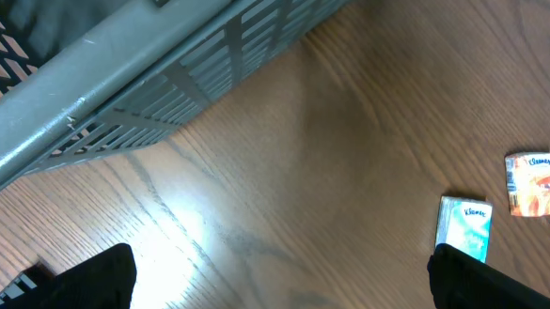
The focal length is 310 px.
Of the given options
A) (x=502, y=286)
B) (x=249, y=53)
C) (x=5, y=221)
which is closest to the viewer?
(x=502, y=286)

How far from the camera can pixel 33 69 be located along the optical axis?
0.320 meters

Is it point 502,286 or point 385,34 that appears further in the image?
point 385,34

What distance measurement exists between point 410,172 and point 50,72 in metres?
0.360

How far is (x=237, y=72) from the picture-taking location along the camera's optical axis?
267 millimetres

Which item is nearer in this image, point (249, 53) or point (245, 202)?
point (249, 53)

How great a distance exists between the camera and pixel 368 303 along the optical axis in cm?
36.1

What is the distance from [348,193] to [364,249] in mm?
70

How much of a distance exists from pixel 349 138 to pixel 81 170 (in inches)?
12.03

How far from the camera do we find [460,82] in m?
0.375

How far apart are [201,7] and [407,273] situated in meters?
0.374

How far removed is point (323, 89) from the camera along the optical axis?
36.1 cm

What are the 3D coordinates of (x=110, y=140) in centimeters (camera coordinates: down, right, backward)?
(-0.9, -10.6, -19.7)

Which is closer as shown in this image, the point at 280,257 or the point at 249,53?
the point at 249,53

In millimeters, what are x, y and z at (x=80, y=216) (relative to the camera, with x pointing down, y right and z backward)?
(68, -215, -337)

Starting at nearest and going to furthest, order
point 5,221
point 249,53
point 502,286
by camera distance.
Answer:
1. point 502,286
2. point 249,53
3. point 5,221

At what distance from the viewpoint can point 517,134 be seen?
0.380 meters

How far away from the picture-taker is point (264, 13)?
158 mm

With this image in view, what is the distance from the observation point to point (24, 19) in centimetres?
32.4

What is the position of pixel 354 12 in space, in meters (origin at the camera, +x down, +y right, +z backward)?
(-0.171, 0.096, -0.365)

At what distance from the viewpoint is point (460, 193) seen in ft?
1.222

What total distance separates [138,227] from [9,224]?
0.135 m

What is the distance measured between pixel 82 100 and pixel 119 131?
0.081 m
